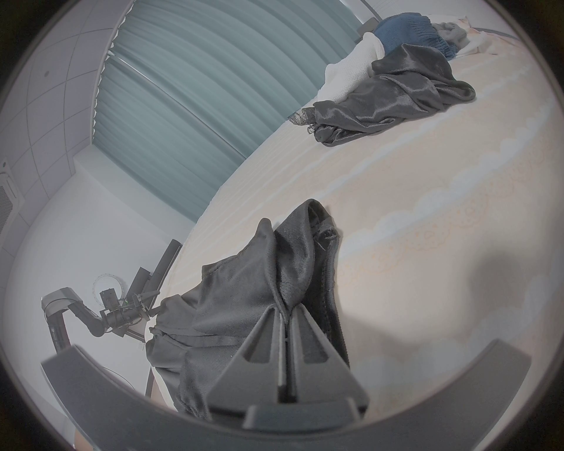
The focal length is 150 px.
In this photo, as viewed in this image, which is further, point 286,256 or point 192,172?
point 192,172

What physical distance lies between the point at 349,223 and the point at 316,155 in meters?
0.16

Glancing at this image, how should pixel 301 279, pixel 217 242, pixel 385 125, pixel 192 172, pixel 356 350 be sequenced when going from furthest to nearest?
pixel 192 172, pixel 217 242, pixel 385 125, pixel 301 279, pixel 356 350

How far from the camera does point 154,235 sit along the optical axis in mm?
1935

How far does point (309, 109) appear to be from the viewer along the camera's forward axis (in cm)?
21.4

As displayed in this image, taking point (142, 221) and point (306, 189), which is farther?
point (142, 221)

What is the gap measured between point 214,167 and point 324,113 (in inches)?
68.86

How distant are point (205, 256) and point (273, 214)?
0.26 metres

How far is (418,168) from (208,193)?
2179 millimetres

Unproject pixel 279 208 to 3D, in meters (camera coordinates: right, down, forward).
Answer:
(-0.003, -0.023, 0.211)

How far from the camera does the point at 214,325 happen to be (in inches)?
5.38

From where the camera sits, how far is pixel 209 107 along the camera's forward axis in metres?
1.13

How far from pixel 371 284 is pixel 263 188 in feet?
0.94

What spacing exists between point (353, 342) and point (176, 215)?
282.1cm

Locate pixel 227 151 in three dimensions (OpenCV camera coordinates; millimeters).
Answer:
(-582, -781, 1476)

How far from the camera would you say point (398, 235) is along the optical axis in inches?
3.07

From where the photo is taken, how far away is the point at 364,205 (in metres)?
0.11

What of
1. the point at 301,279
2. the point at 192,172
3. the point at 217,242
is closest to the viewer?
the point at 301,279

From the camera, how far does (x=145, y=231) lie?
1.85 metres

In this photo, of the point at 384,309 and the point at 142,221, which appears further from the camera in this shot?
the point at 142,221

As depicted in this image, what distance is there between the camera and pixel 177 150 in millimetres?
1457

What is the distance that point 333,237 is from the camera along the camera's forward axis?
109 mm

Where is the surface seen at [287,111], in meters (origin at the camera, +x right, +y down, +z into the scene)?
(0.046, -1.005, 1.163)
